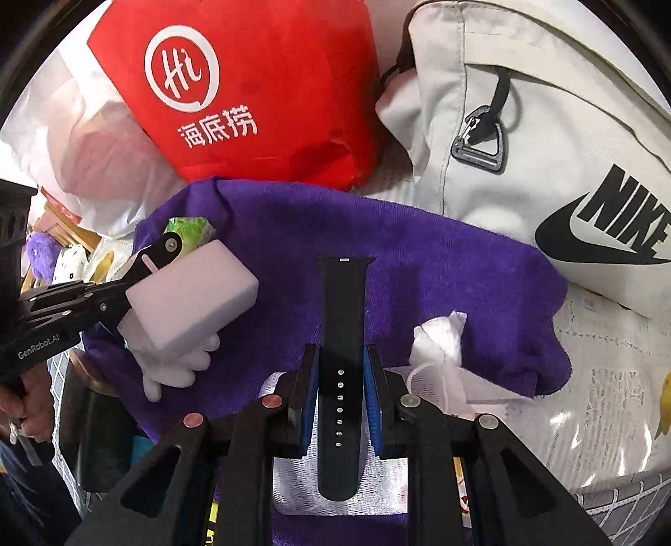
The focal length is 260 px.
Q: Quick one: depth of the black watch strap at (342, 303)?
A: Approximately 12.3 centimeters.
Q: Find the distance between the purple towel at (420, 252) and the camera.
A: Approximately 16.2 centimeters.
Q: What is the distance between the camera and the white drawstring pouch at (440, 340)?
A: Approximately 12.7 centimeters.
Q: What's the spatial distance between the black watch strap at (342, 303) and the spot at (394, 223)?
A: Approximately 7.1 centimeters.
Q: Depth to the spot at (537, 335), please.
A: Approximately 10.4 centimeters.
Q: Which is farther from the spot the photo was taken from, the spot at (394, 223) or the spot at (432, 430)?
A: The spot at (394, 223).
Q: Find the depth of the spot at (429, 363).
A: Approximately 12.4 centimeters.
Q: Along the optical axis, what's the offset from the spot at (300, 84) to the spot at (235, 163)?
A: Approximately 8.0 centimeters.
